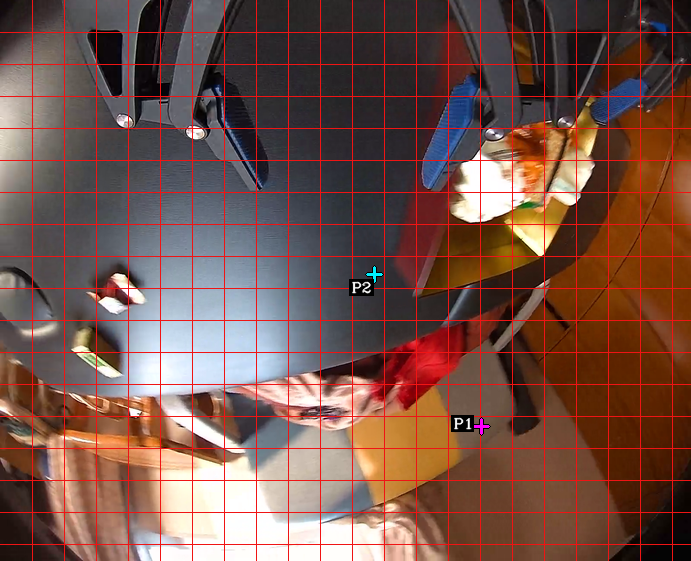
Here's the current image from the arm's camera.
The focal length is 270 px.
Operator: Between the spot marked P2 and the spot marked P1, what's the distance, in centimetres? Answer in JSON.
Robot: {"answer_cm": 100.5}
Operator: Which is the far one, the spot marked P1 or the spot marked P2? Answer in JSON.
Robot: {"answer": "spot marked P1"}
